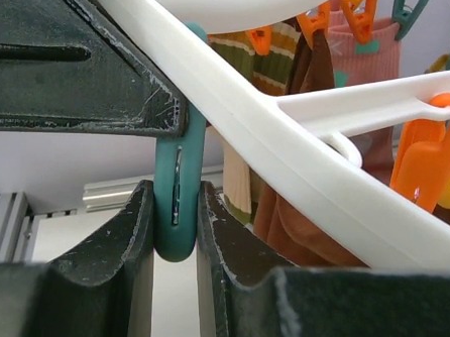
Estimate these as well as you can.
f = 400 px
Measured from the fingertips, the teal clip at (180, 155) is 3.2 cm away.
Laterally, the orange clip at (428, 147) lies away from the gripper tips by 10.2 cm right.
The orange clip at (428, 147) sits 15.9 cm from the camera.
